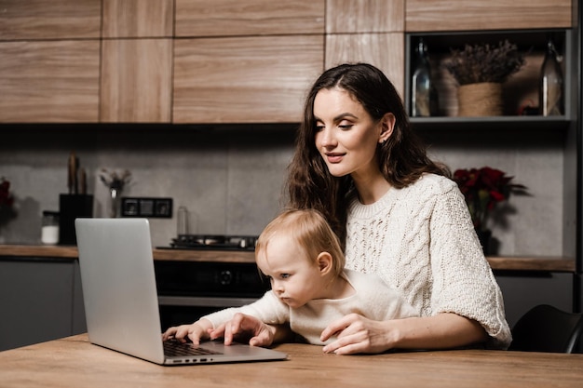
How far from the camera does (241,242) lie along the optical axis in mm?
2982

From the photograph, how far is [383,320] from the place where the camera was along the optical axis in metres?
1.35

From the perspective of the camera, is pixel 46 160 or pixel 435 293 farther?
pixel 46 160

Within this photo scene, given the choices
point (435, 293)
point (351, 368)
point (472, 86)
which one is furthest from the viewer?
point (472, 86)

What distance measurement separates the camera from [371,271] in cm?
173

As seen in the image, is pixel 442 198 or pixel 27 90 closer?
pixel 442 198

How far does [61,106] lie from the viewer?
3.21m

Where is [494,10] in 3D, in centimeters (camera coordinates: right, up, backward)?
(80, 72, -289)

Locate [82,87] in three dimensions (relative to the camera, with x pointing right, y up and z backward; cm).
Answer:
(-91, 46, -320)

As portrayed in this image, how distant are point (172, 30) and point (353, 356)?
7.37 ft

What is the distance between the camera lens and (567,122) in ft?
9.43

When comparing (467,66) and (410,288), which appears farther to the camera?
(467,66)

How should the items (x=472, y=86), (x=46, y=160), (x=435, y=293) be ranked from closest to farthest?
(x=435, y=293), (x=472, y=86), (x=46, y=160)

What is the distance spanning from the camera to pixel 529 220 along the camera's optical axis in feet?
10.4

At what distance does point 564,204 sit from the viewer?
307 centimetres

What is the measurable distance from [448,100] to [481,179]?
0.43 meters

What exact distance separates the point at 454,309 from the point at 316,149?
0.56 metres

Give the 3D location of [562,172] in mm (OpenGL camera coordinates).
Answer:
(1163, 92, -3166)

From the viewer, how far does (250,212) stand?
3430 mm

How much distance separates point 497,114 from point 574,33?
416 millimetres

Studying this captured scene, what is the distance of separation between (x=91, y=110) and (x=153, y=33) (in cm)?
42

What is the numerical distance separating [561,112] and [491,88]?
282mm

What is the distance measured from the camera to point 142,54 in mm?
3162
